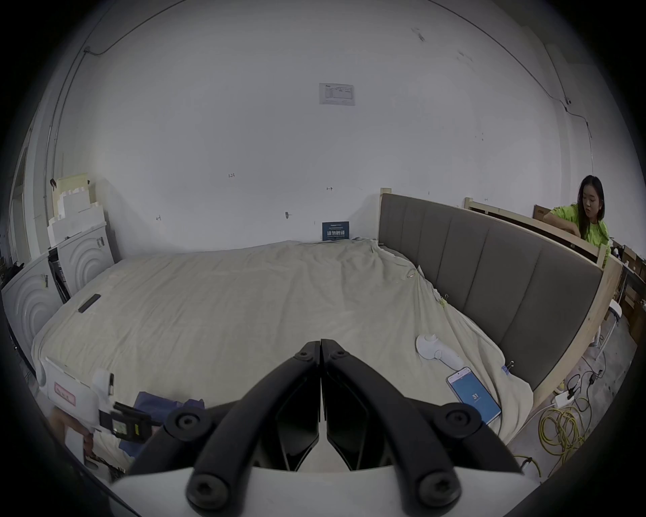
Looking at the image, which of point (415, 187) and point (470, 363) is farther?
point (415, 187)

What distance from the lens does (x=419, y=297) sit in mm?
560

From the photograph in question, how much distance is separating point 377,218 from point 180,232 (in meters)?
1.40

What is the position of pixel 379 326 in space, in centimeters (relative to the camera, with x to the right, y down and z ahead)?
(15.0, 18.1, 47.7)

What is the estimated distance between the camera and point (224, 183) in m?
1.04

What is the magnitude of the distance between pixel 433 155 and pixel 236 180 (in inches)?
54.35

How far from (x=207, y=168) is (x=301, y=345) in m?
1.18

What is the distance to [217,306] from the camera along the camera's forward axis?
569 mm

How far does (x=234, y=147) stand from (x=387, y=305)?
3.893 feet

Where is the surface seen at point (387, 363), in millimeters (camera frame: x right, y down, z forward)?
(144, 234, 374)

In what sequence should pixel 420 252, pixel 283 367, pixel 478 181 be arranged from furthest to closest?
pixel 478 181
pixel 420 252
pixel 283 367

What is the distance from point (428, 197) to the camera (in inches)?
48.69

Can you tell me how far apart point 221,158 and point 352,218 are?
94.4 cm

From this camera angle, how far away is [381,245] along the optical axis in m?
1.03

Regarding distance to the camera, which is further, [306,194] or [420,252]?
[306,194]

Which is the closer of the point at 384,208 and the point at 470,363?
the point at 470,363

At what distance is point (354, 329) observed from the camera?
47.8 centimetres

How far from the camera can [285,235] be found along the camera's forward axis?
48.16 inches

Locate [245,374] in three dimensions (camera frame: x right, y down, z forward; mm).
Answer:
(-173, 256, 355)

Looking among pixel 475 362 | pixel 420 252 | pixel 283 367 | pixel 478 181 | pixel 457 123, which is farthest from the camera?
pixel 478 181

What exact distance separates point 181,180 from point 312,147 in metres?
0.90

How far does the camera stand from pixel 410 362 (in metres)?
0.36

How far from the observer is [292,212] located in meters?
1.17
